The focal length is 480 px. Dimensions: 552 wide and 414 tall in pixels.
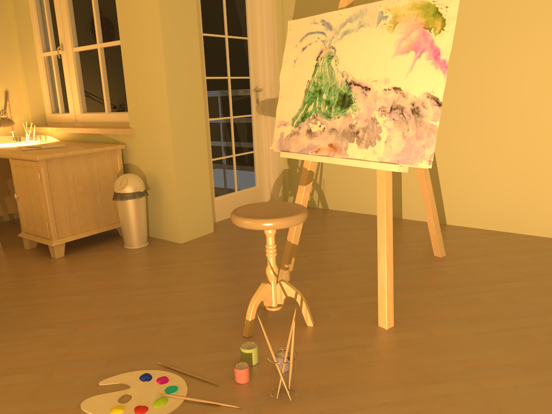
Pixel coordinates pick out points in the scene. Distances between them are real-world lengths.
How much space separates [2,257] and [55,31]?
206cm

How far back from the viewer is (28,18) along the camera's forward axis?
172 inches

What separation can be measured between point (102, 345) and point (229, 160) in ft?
7.54

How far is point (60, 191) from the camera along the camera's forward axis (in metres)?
3.31

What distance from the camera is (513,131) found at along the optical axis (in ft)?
10.8

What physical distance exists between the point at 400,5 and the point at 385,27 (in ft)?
0.35

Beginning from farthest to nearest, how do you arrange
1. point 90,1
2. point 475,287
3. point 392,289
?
point 90,1, point 475,287, point 392,289

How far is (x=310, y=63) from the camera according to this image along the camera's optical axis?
8.17 ft

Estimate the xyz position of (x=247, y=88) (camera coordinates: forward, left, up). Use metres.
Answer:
(4.24, 0.25, 1.05)

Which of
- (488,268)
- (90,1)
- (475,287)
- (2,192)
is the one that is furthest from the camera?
(2,192)

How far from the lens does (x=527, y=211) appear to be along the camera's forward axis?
336 centimetres

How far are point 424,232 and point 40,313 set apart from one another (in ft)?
8.50

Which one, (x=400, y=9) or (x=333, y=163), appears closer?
(x=400, y=9)

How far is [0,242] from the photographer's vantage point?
11.8 feet

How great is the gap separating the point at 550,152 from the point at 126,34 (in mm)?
3031

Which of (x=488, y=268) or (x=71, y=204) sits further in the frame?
(x=71, y=204)

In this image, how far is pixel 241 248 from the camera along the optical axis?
11.1 feet

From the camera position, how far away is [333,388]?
1743mm

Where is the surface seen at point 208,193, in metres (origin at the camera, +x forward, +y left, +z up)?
(3.71, 0.52, 0.10)

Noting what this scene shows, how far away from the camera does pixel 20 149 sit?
3.65m

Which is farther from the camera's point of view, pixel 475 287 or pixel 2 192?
pixel 2 192

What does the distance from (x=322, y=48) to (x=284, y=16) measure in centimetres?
200

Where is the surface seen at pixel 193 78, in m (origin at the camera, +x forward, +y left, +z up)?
(3.46, 0.59, 0.93)
